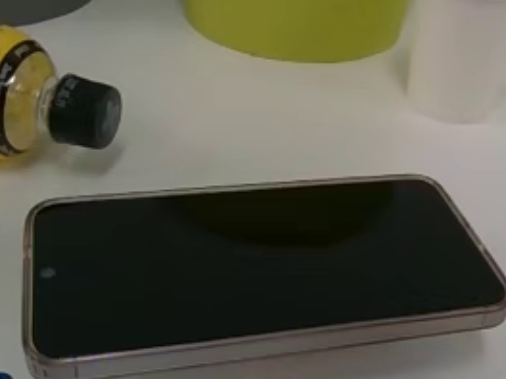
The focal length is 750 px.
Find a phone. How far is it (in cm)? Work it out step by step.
Pixel: (110, 286)
Edges: (23, 295), (475, 238)
Size in pixels = √((475 - 23)² + (295 - 238)²) = 456 px
Actual size ≈ 16.2 cm
Distance = focal length × actual size / size in pixels = 750 × 16.2 / 456 = 26.6 cm
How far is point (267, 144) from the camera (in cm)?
39.7
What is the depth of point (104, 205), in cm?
27.5
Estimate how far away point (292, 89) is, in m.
0.452
